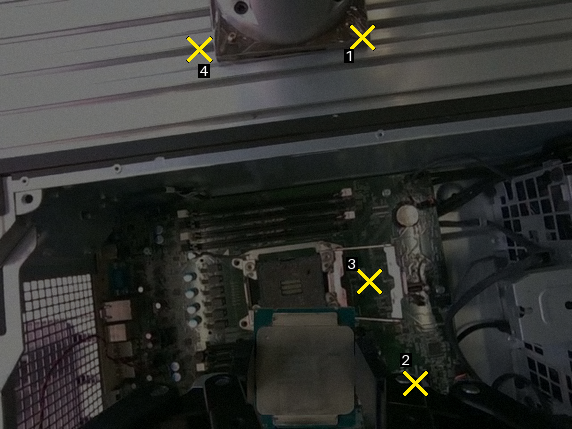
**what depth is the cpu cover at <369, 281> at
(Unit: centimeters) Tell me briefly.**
Around 32.4 centimeters.

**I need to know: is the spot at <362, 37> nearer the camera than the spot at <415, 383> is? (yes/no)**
no

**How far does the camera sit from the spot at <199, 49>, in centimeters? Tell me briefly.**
About 36.8 centimeters from the camera.

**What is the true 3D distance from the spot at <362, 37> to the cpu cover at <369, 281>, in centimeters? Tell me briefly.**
Looks like 24.2 centimeters.

